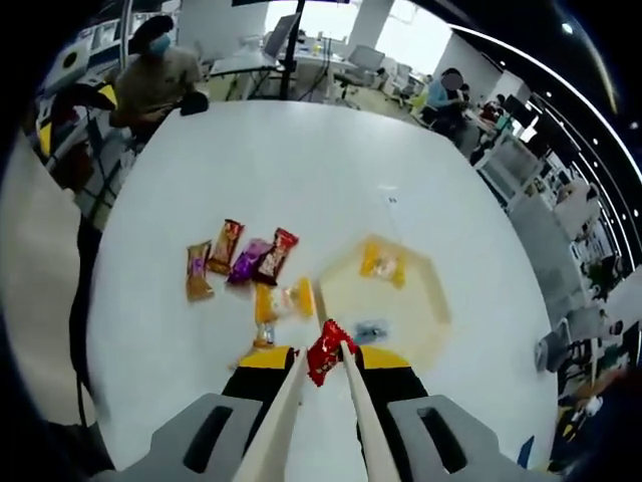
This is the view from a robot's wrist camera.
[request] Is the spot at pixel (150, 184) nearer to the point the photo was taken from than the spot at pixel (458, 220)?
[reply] yes
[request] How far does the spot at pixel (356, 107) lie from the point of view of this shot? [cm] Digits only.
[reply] 247.0
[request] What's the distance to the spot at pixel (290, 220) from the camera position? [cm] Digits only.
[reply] 33.9
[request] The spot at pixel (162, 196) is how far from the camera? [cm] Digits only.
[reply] 30.2
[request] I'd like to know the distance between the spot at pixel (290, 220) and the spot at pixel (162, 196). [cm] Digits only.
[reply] 25.5
